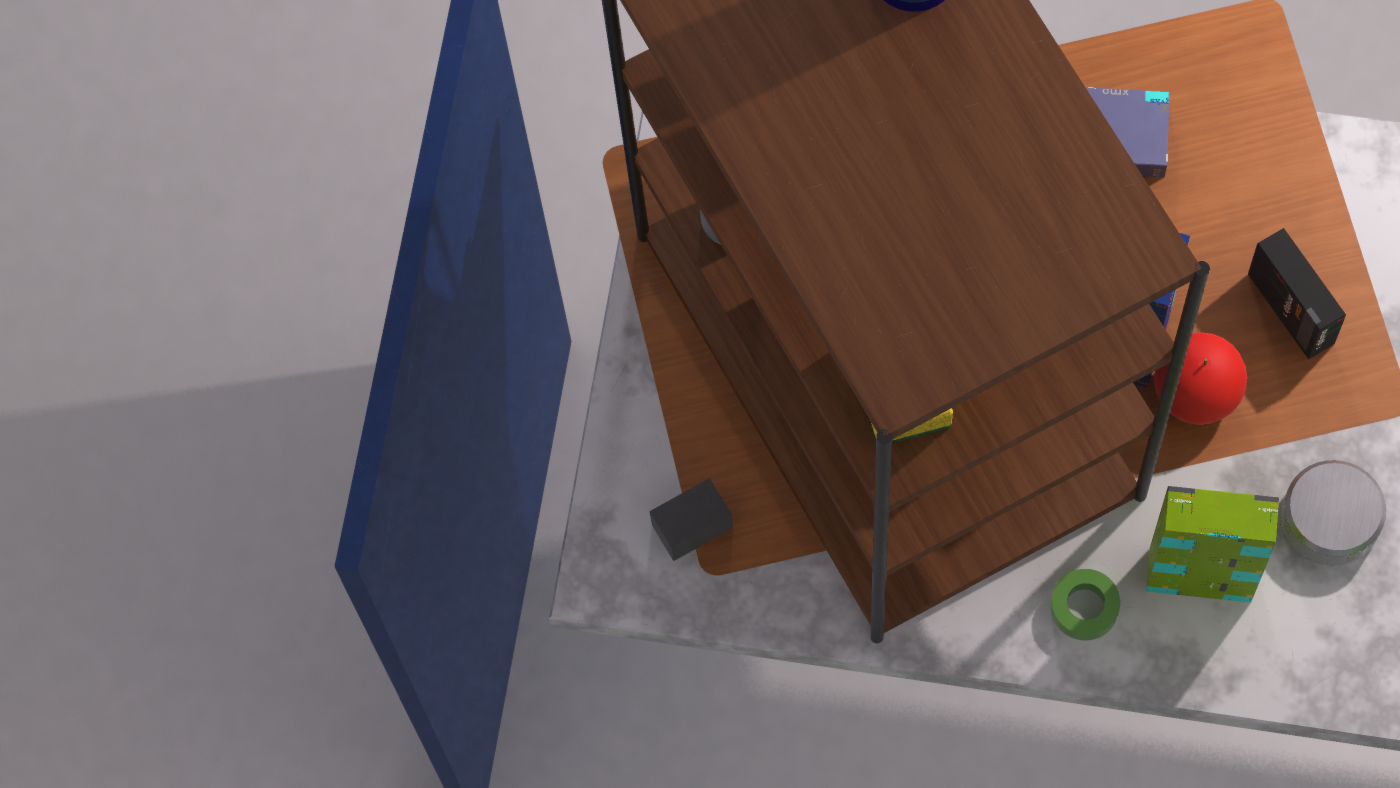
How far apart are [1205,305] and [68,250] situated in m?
1.584

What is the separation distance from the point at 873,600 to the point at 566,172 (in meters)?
1.364

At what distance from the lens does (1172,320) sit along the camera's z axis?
2.930 metres

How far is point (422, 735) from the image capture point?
3325 millimetres

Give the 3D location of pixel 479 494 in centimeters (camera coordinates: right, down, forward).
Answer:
(-22.1, 10.1, 337.7)

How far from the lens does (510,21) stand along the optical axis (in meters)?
4.055

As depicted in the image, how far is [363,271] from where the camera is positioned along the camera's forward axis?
3.953 metres

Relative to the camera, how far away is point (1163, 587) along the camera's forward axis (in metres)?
2.832

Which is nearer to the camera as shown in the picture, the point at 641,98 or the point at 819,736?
the point at 641,98

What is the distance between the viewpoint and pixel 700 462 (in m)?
2.904

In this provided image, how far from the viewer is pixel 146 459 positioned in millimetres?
3886

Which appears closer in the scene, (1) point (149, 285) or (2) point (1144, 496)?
(2) point (1144, 496)

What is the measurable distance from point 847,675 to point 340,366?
0.695m

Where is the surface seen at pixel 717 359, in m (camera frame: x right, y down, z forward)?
(0.015, -0.030, 2.923)

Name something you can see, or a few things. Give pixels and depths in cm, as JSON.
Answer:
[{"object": "can", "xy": [1333, 512], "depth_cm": 283.0}]

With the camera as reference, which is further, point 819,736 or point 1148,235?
point 819,736

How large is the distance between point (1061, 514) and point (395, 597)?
1.947ft

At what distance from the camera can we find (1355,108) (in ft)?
13.034
